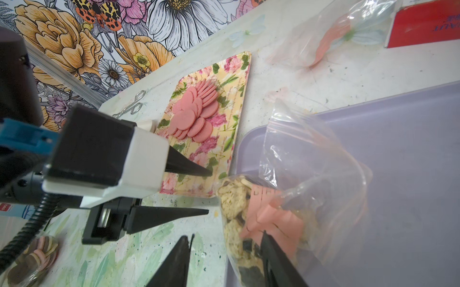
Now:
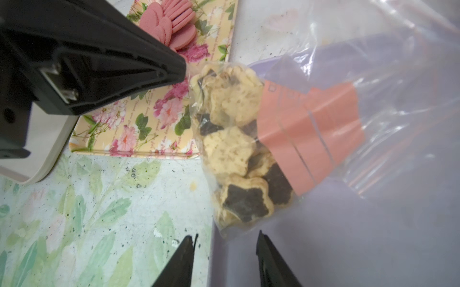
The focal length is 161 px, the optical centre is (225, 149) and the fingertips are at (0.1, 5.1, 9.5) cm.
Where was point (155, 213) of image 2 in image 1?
[190, 233]
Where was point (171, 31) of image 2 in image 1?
[202, 106]
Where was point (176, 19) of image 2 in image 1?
[205, 98]
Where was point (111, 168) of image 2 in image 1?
[160, 200]
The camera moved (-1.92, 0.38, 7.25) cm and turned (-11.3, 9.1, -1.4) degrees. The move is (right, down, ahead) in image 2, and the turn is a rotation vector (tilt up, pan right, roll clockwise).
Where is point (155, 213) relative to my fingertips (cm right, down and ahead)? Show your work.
Match in image 1: (190, 233)
Lens distortion: small, but non-square pixels can throw off triangulation
Depth ~ 15.3 cm
Right of the camera ~ -6.6 cm
Down from the camera ~ 5.7 cm
Offset = (right, down, depth) - fingertips = (-6.6, 5.7, 15.3) - (0.1, 5.1, 9.5) = (-6.7, 0.6, 5.8) cm
Between the fingers? no
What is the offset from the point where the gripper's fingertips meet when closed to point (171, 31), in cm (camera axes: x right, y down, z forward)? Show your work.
Match in image 1: (202, 106)
Lens distortion: small, but non-square pixels can throw off triangulation
Depth ~ 21.6 cm
Right of the camera ~ -7.3 cm
Down from the camera ~ -14.9 cm
Offset = (right, down, depth) - fingertips = (-7.3, -14.9, 21.6) - (0.1, 5.1, 9.5) = (-7.4, -20.0, 12.1) cm
Between the fingers? no
